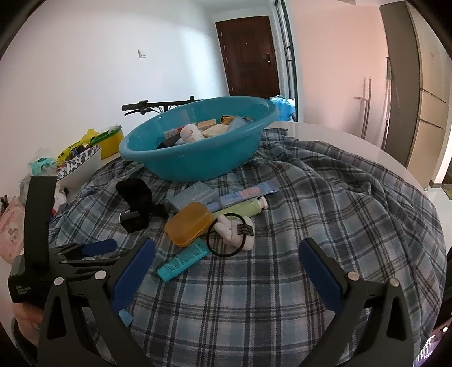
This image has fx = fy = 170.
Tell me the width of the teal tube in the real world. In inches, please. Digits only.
0.8
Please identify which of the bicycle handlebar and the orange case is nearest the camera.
orange case
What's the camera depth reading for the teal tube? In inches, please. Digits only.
7.2
